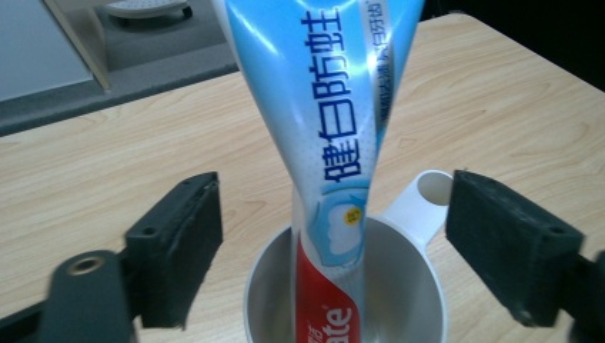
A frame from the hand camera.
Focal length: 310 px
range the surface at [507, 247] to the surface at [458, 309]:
16 centimeters
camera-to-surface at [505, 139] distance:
30 centimeters
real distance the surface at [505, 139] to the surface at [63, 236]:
40 centimeters
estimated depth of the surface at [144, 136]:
31 centimeters
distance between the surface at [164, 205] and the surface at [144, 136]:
27 centimeters
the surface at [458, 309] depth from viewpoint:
20 centimeters
